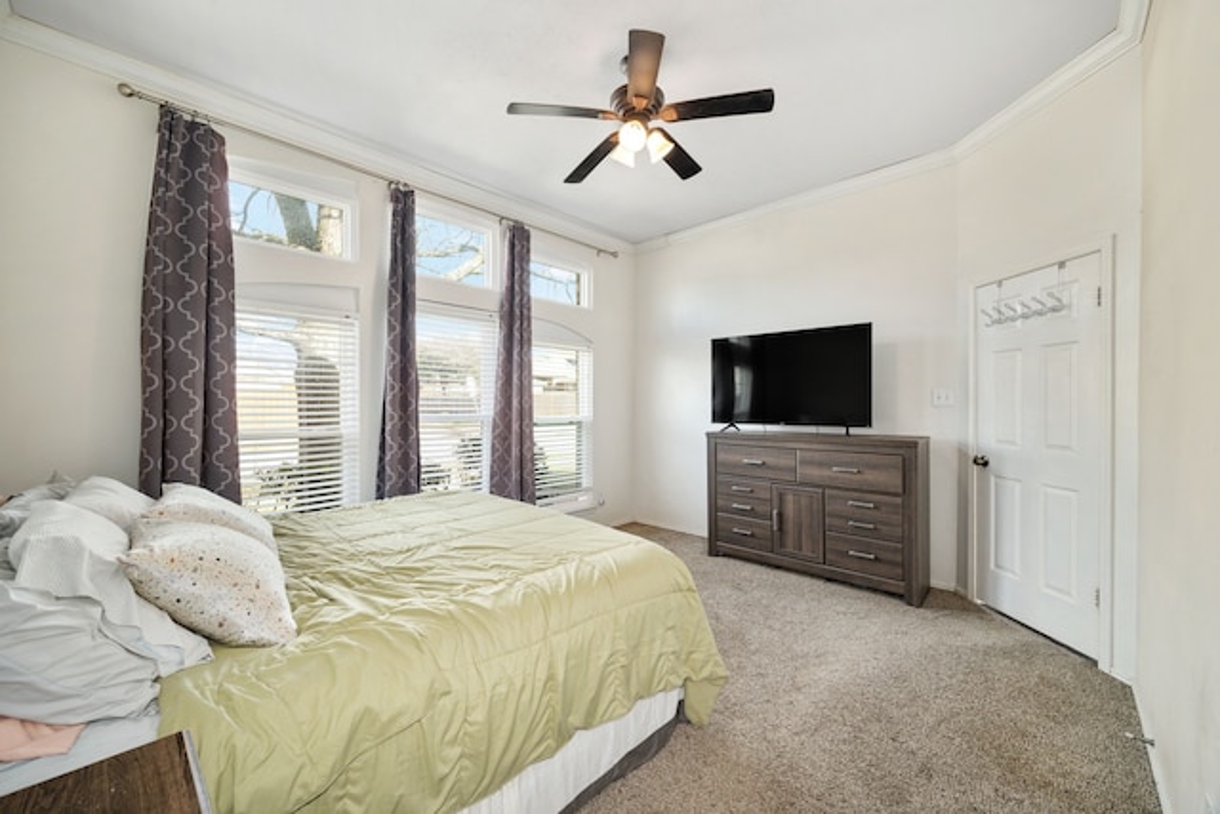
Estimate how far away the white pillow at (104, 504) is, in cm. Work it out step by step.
Edge pixels: (77, 483), (141, 516)
True size ~ 23.6 cm
Size in pixels = sqrt((141 - 77)**2 + (516 - 483)**2) = 72 px
Focal length ~ 490 px
Distance = focal length * true size / size in pixels = 490 * 23.6 / 72 = 160.6 cm
